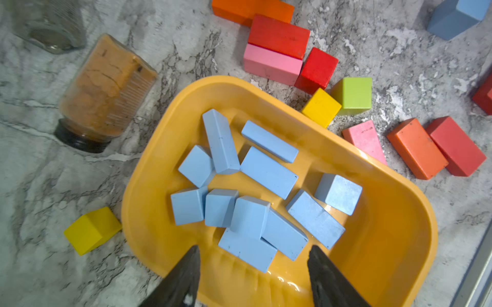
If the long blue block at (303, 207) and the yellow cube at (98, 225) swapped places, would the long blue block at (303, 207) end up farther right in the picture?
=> no
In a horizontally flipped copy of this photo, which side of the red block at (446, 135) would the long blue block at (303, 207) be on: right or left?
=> right
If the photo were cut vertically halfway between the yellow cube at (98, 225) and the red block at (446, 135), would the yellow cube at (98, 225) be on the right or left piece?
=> left
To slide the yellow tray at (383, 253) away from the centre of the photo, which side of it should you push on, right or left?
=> left
